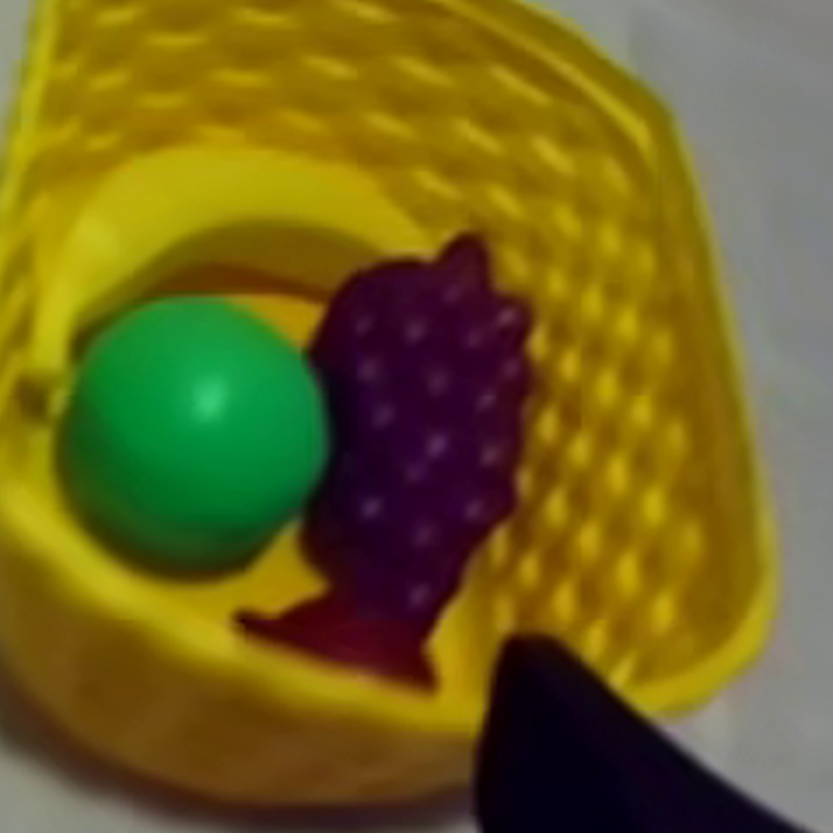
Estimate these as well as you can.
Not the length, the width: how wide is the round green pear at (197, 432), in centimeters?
6.0 centimeters
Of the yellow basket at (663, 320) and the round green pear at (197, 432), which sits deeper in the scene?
The yellow basket
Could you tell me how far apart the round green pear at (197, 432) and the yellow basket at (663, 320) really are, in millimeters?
134 millimeters
